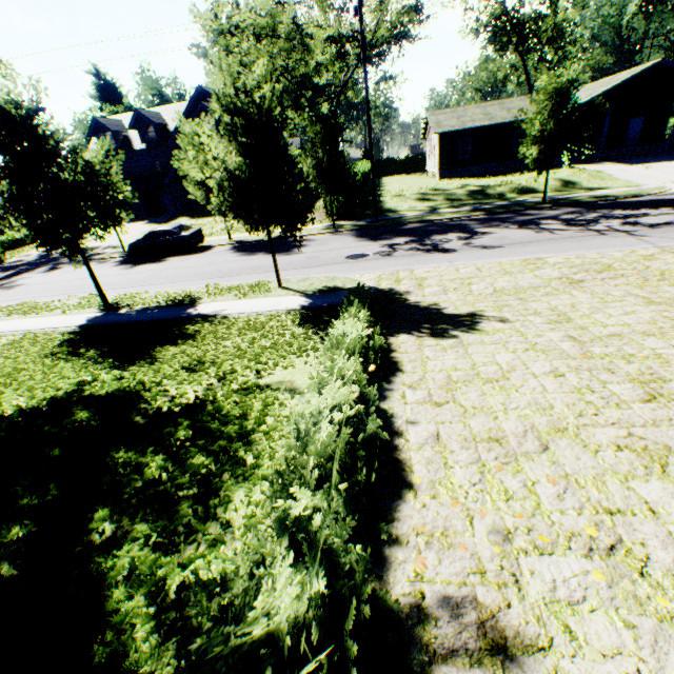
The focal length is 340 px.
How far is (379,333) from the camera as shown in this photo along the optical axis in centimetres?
734

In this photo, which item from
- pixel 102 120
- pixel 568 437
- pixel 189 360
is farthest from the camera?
pixel 102 120

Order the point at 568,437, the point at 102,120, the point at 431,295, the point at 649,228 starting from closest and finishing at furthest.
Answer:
the point at 568,437
the point at 431,295
the point at 649,228
the point at 102,120

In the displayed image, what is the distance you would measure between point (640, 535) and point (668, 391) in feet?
8.58

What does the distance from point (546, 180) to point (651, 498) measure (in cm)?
2020

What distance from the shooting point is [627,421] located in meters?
3.89

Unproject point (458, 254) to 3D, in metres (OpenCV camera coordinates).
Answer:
(4.60, -3.13, 12.74)

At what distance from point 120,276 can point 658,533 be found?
20751mm

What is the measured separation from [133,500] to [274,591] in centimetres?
210

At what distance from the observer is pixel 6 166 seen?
10.2 m

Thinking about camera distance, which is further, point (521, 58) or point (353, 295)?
point (521, 58)

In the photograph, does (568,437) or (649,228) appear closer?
(568,437)

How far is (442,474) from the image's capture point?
138 inches

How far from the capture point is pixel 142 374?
6.41m

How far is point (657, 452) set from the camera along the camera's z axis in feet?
11.3

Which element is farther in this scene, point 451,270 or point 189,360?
point 451,270

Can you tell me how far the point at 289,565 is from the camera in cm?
231

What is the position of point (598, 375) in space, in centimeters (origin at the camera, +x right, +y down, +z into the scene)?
(376, 55, 485)

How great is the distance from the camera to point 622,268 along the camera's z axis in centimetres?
930

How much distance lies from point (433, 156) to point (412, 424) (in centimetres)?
4011

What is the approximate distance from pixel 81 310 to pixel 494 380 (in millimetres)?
14171

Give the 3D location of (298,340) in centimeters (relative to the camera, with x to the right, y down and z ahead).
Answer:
(-85, 8, 745)

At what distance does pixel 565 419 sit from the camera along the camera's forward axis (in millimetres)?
4055
